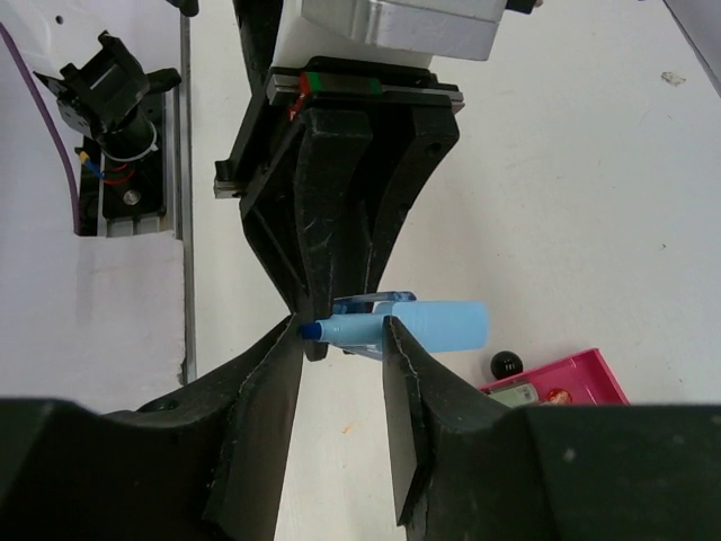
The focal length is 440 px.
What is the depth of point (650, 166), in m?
0.542
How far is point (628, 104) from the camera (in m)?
0.579
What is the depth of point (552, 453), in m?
0.032
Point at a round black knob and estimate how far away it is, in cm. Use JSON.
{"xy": [507, 365], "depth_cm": 41.5}
